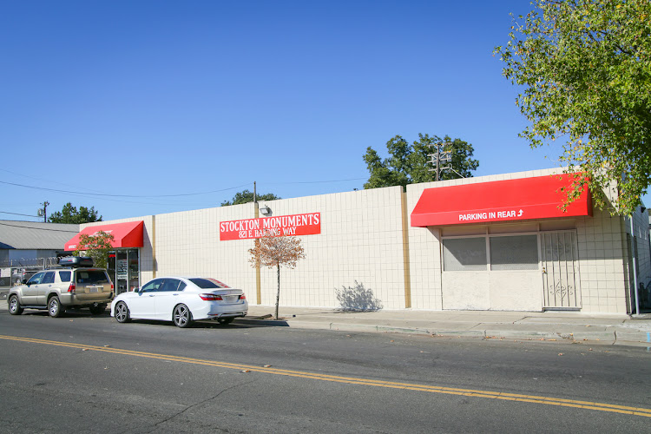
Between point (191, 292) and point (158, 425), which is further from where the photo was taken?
point (191, 292)

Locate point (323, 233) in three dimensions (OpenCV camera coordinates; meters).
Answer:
(-0.08, 0.64, 18.75)

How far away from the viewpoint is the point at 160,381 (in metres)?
7.62

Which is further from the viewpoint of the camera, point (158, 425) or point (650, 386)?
point (650, 386)

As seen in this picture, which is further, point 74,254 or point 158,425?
point 74,254

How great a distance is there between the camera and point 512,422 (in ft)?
17.7

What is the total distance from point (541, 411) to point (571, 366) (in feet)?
9.04

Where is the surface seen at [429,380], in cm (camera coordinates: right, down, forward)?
(154, 243, 734)

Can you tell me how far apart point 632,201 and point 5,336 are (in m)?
15.7

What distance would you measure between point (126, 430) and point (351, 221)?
13.1 meters

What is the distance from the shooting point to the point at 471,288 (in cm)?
1554

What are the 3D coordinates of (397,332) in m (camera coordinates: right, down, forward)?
(1.88, 3.02, 12.95)

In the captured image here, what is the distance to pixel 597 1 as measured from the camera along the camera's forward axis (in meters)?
11.0

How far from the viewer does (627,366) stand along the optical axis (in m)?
7.97

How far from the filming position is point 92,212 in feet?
258

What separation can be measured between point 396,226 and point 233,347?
7934 millimetres

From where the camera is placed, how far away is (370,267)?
17469mm

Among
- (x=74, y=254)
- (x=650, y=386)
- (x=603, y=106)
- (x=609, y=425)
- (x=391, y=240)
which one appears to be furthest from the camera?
(x=74, y=254)

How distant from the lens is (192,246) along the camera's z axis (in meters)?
23.3

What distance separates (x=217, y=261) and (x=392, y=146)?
109 feet

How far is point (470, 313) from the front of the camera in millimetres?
14828

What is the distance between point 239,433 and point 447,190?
11.9 meters

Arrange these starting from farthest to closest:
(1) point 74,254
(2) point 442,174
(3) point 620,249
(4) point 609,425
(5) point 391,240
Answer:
(2) point 442,174
(1) point 74,254
(5) point 391,240
(3) point 620,249
(4) point 609,425
